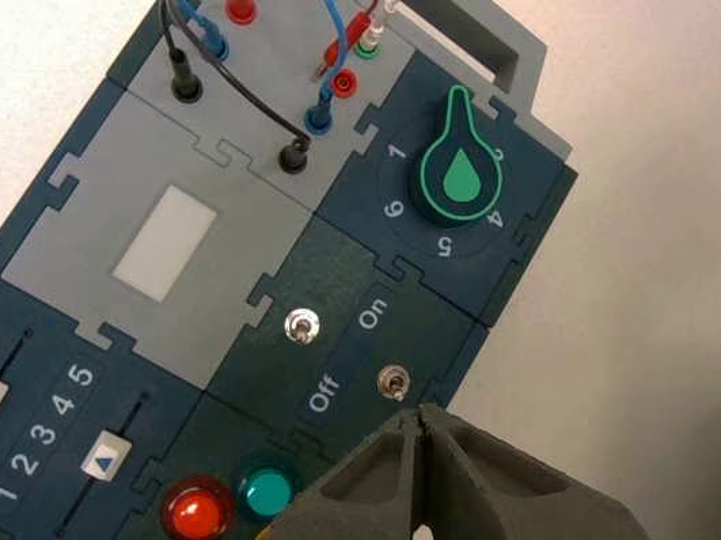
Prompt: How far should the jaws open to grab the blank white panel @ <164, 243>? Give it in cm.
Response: 2.5

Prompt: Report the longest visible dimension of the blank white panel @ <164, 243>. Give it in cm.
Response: 4.8

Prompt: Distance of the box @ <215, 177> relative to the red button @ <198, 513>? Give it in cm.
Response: 15.3

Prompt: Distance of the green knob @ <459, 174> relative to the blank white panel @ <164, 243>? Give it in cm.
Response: 13.9

